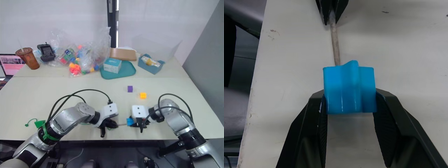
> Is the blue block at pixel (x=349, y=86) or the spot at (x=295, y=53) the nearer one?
The blue block at pixel (x=349, y=86)
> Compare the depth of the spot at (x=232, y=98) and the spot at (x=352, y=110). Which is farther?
The spot at (x=232, y=98)
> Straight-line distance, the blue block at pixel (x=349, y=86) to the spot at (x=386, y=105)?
0.9 inches
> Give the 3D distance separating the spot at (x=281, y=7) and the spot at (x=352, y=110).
4.1 inches
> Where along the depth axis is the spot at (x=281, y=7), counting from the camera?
4.5 inches
